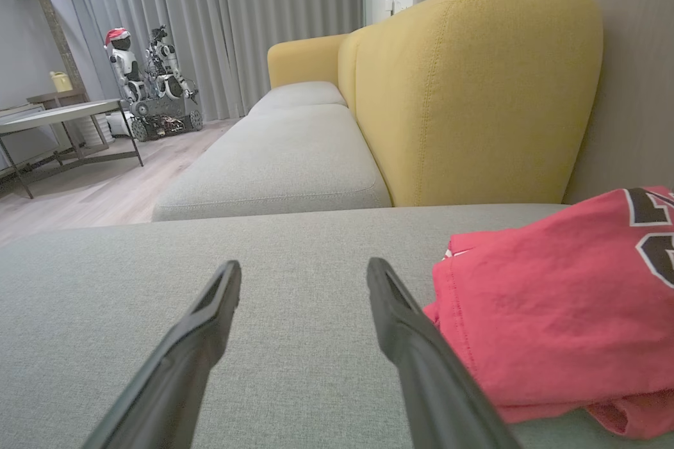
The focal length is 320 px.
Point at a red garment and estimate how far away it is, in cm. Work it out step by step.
Pixel: (568, 295)
Edges: (566, 209), (566, 412)
Span in the image = 412 - 209 = 203 px
Real span: about 14.1 cm
Distance = focal length * real span / span in the image = 320 * 14.1 / 203 = 22.2 cm
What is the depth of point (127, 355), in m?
0.29
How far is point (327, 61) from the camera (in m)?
2.57
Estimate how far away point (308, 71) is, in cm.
265.4
